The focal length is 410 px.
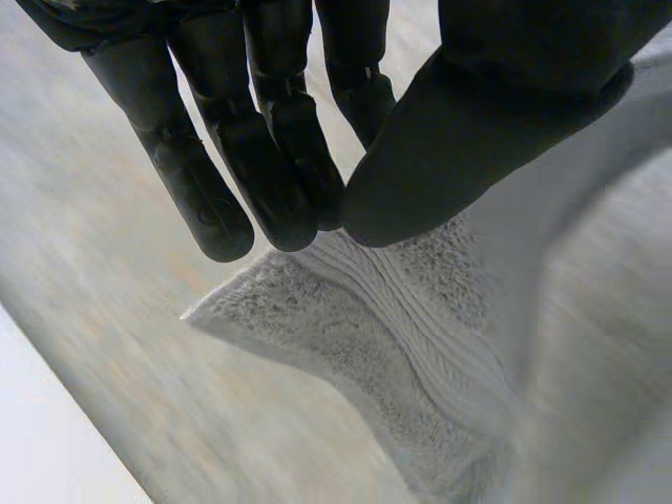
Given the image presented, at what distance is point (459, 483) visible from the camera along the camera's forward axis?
0.52 m

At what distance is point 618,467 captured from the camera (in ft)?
1.69

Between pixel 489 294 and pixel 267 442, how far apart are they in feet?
1.18

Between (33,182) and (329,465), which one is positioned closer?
(329,465)

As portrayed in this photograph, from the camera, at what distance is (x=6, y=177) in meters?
0.65

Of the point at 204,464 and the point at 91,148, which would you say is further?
the point at 91,148

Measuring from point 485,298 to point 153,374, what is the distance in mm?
471

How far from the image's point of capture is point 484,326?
556mm

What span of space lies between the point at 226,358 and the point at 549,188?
1.698 feet

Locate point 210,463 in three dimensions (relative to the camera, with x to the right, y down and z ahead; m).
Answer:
(-0.168, 0.276, 0.542)

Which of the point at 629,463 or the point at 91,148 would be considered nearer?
the point at 629,463

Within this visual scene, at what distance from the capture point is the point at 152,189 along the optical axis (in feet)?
2.06

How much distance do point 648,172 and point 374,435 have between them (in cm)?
54.1

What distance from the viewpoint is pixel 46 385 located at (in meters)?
0.57

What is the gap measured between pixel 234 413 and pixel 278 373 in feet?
0.26

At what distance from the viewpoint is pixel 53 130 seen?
0.66 metres

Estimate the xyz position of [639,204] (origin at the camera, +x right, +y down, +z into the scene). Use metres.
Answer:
(0.434, -0.074, 0.585)

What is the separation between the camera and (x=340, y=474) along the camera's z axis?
0.53 metres

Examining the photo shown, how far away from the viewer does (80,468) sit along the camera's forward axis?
547 millimetres

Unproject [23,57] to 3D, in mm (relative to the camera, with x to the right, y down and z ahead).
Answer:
(-529, -335, 690)

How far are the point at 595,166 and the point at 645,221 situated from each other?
10.2cm
